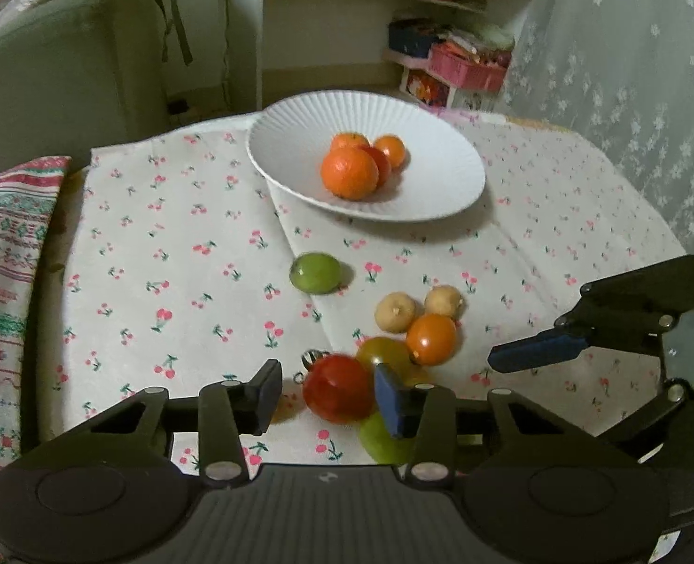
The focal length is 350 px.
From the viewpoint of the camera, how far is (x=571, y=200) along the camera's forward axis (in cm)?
37.3

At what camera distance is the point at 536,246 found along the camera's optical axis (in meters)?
0.307

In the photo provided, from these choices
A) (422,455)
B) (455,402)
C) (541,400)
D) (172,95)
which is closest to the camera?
(422,455)

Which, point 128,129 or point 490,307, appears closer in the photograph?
point 490,307

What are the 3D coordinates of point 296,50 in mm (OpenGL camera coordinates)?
(-174, 849, -1076)

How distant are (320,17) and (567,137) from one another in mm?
981

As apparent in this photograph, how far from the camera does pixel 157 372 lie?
187 millimetres

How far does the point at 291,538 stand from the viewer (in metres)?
0.041

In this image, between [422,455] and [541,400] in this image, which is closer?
[422,455]

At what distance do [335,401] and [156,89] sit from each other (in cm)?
66.0

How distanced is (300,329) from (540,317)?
18.7 centimetres

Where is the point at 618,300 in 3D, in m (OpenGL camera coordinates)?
(0.133, -0.008, -0.133)

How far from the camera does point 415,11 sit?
1.095 metres

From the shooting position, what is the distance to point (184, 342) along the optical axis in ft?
0.662

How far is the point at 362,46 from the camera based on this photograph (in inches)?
46.16

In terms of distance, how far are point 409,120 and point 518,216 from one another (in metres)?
0.153

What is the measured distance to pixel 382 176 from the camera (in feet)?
0.926

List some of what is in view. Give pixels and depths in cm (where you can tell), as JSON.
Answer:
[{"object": "lace curtain", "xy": [619, 83]}, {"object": "red tomato", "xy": [338, 387]}, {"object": "white ribbed plate", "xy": [432, 202], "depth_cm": 26.6}, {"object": "orange tomato", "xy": [432, 338], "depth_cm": 20.2}, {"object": "pink basket", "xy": [469, 63], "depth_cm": 96.7}, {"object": "grey sofa", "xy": [66, 70], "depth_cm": 20.4}]
